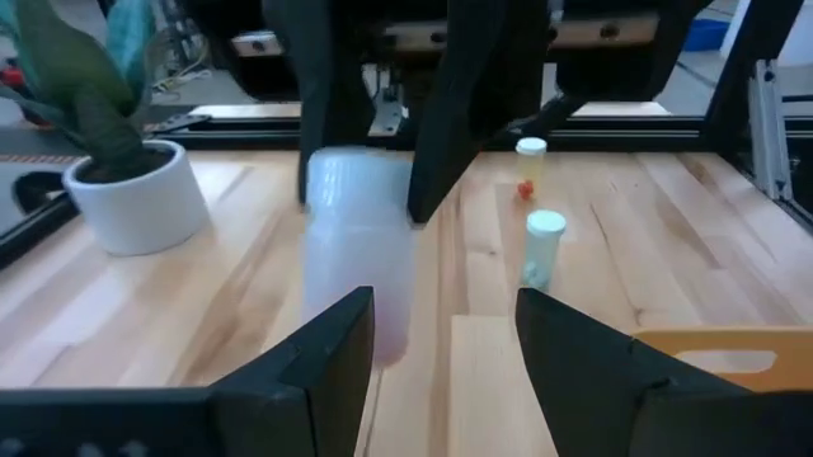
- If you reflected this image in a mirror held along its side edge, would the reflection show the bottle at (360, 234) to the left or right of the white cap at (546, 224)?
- right
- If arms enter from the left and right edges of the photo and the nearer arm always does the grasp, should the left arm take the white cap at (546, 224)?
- no
